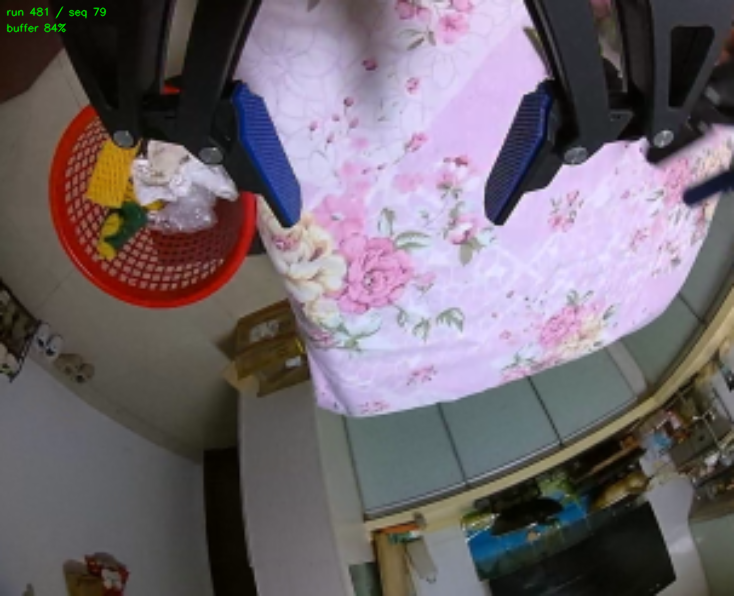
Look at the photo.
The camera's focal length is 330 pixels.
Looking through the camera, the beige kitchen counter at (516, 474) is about 36.1 in away.
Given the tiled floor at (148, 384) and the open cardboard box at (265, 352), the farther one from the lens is the tiled floor.
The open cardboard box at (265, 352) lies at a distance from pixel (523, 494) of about 45.7 in.
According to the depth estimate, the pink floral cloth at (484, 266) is 12.0 in from the camera.
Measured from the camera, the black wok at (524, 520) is 35.8 in away.
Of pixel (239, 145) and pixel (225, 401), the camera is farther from pixel (225, 401).
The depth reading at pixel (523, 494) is 41.8 in.
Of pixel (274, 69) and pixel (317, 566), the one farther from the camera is pixel (317, 566).
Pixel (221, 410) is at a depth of 64.7 in.
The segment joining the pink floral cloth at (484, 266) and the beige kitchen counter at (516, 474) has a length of 37.9 in.
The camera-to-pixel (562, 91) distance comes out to 2.1 in.
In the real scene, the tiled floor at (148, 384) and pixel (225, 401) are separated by 17.4 in, point to point.
